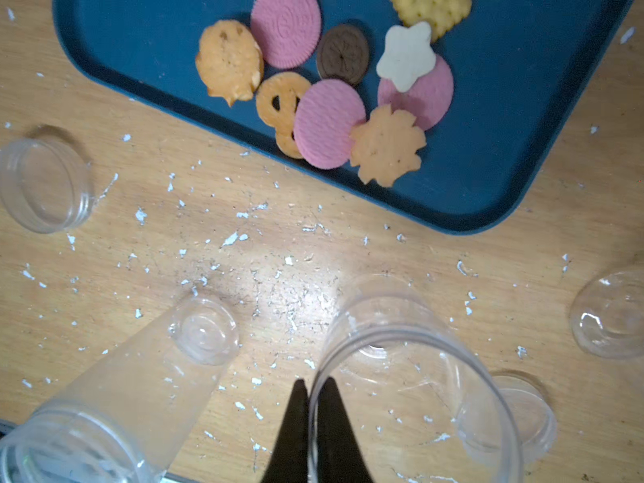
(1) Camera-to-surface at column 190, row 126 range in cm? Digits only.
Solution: 18.3
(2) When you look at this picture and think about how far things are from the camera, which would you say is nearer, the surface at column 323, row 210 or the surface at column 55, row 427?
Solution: surface at column 55, row 427
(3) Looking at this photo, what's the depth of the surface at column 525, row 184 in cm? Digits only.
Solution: 15.9
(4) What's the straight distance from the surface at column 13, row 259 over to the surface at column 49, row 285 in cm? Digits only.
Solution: 3.7
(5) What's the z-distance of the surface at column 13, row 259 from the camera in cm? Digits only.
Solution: 21.9
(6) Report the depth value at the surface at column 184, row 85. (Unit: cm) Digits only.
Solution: 17.5
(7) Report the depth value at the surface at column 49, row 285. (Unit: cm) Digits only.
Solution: 22.2
